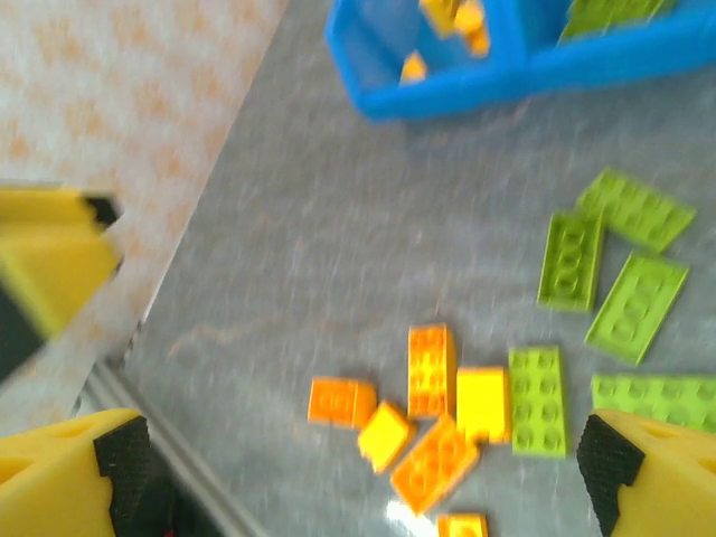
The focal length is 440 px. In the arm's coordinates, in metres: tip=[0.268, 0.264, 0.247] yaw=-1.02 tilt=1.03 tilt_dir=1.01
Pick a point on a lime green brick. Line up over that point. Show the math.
Lime green brick: pixel (573, 251)
Where the gripper would land: (593, 449)
Gap right in the image ≈ 0.017 m (measured in the arm's xy plane; from this camera angle, the point appears left of the landing spot)
Gap up in the image ≈ 0.119 m
Image right, in the arm's axes = (cos(yaw), sin(yaw)) = (cos(-1.02), sin(-1.02)) = (0.523, -0.852)
Image up, in the arm's axes = (-sin(yaw), cos(yaw)) = (0.852, 0.523)
Move = gap right * image right + gap up * image up = 0.017 * (0.523, -0.852) + 0.119 * (0.852, 0.523) = (0.110, 0.048) m
Target = tip + move = (0.268, 0.264) + (0.110, 0.048) = (0.378, 0.312) m
Distance to move = sqrt(0.110^2 + 0.048^2) = 0.120 m
Lined up before the move (within 0.02 m)? 0.120 >= 0.02, so no
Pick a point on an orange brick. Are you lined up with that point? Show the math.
Orange brick: pixel (341, 402)
Where the gripper would land: (593, 449)
Gap right in the image ≈ -0.171 m
Gap up in the image ≈ 0.037 m
Image right, in the arm's axes = (cos(yaw), sin(yaw)) = (cos(-1.02), sin(-1.02)) = (0.523, -0.852)
Image up, in the arm's axes = (-sin(yaw), cos(yaw)) = (0.852, 0.523)
Move = gap right * image right + gap up * image up = -0.171 * (0.523, -0.852) + 0.037 * (0.852, 0.523) = (-0.058, 0.165) m
Target = tip + move = (0.268, 0.264) + (-0.058, 0.165) = (0.210, 0.429) m
Distance to move = sqrt((-0.058)^2 + 0.165^2) = 0.175 m
Lined up (within 0.02 m)? 0.175 >= 0.02, so no
